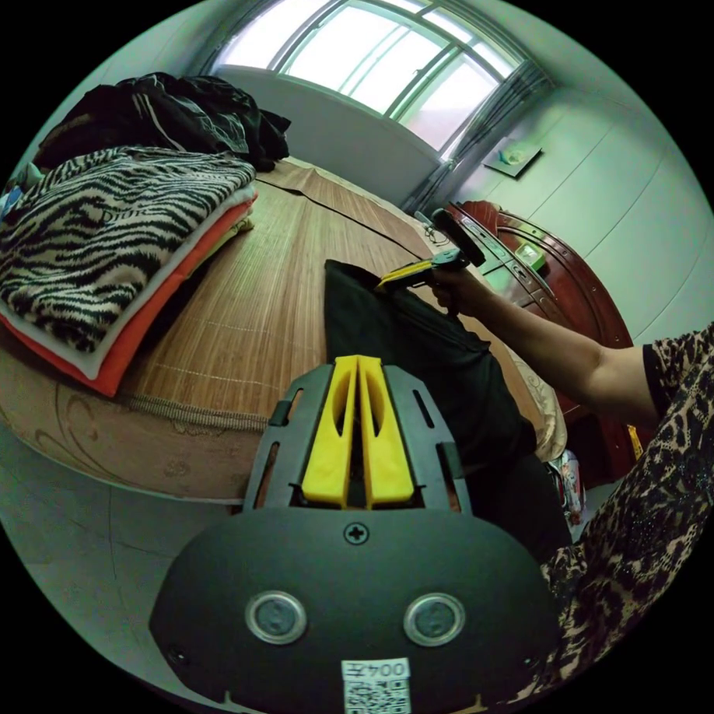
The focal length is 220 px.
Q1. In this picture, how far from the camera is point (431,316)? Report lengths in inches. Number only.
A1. 22.9

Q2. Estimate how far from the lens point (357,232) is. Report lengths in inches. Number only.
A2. 27.9

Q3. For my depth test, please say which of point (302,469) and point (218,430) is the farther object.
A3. point (218,430)

